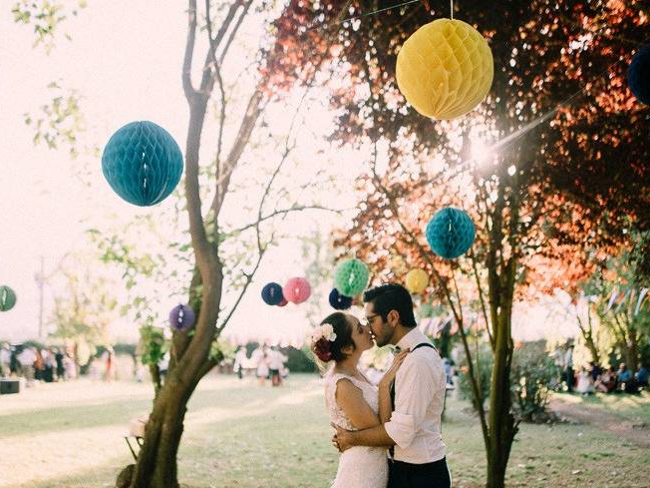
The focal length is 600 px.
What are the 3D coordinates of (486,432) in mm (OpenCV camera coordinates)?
(1848, 2162, 6905)

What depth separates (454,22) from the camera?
11.4 ft

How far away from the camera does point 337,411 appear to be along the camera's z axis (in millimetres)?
3517

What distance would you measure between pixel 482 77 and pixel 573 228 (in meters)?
3.75

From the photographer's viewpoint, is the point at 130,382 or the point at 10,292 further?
the point at 130,382

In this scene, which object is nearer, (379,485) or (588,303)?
(379,485)

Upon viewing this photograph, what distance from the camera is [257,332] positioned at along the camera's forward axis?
1533 inches

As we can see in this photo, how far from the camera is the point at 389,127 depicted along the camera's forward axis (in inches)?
260

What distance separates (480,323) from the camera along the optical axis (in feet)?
47.8

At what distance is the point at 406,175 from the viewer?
7288 millimetres

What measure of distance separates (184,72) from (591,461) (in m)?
8.66

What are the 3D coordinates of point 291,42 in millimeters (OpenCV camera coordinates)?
(-342, -2064, 6206)

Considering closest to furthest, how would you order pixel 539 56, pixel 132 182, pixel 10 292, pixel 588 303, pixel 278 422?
pixel 132 182 < pixel 539 56 < pixel 10 292 < pixel 278 422 < pixel 588 303

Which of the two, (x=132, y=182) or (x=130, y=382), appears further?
(x=130, y=382)

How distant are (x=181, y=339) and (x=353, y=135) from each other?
3.15 meters

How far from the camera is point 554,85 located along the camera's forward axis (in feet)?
20.0

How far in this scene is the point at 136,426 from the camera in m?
7.00

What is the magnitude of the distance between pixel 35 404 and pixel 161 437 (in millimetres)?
13722

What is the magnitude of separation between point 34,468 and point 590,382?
21.2 m

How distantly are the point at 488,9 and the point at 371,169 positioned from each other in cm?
204

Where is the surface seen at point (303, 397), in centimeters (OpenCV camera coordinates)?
(-74, 532, 2095)

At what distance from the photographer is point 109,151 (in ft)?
13.1

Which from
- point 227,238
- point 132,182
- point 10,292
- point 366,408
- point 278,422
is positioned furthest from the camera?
point 278,422
